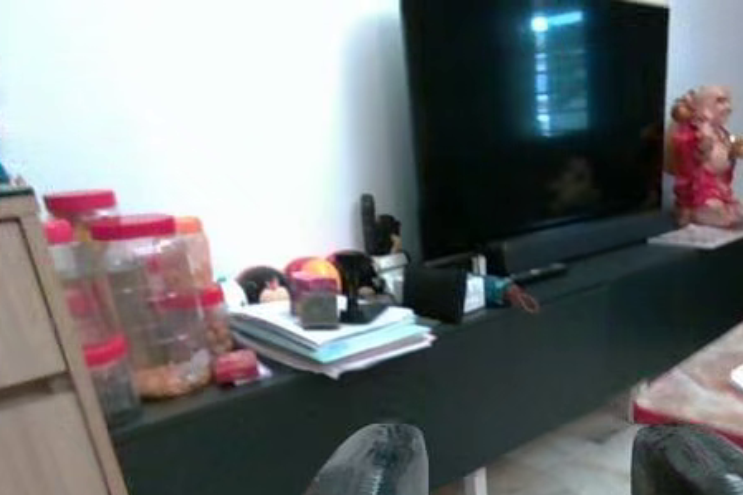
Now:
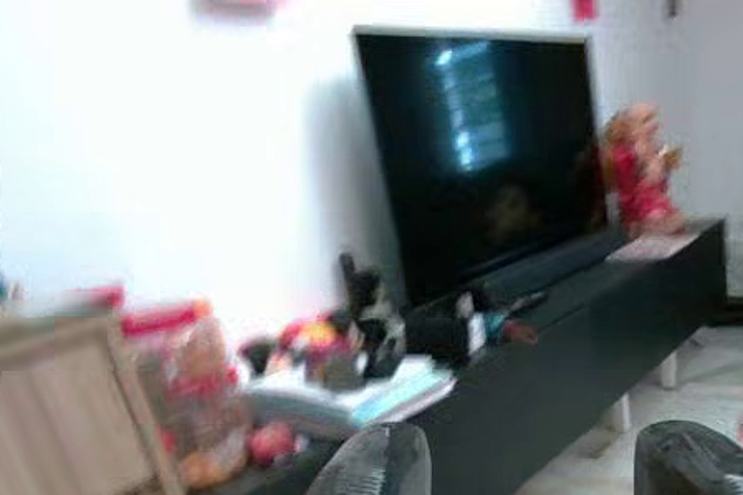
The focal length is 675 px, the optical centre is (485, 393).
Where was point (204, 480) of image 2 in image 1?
[161, 391]
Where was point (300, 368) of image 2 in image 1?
[288, 301]
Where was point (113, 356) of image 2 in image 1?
[29, 243]
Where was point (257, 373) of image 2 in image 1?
[249, 300]
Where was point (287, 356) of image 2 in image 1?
[283, 289]
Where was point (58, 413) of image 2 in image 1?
out of view
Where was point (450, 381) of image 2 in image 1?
[431, 335]
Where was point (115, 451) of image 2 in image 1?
[25, 337]
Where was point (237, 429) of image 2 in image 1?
[206, 348]
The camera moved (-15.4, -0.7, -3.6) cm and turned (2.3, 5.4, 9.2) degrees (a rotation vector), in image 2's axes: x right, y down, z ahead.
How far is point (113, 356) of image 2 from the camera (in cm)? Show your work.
In image 1: (29, 243)
Lens distortion: small
With the camera's turn undone = (29, 243) rotated by (-2.3, -5.4, -9.2) degrees = (-85, 346)
Disparity in x = -85 − 113 = -198 px
Pixels from centre = -85 − 485 = -570 px
Depth = (focal length × move right − pixels from centre × move ahead) ÷ disparity = (675 × (-15.4) − (-570) × (-3.6)) ÷ (-198) = (-10395 − 2052) ÷ (-198) = -12447 ÷ (-198) = 62.9 cm
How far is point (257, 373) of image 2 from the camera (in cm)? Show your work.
In image 1: (249, 300)
Lens distortion: small
With the camera's turn undone = (249, 300) rotated by (-2.3, -5.4, -9.2) degrees = (166, 370)
Disparity in x = 166 − 257 = -91 px
Pixels from centre = 166 − 485 = -319 px
Depth = (focal length × move right − pixels from centre × move ahead) ÷ disparity = (675 × (-15.4) − (-319) × (-3.6)) ÷ (-91) = (-10395 − 1148.4) ÷ (-91) = -11543.4 ÷ (-91) = 126.9 cm
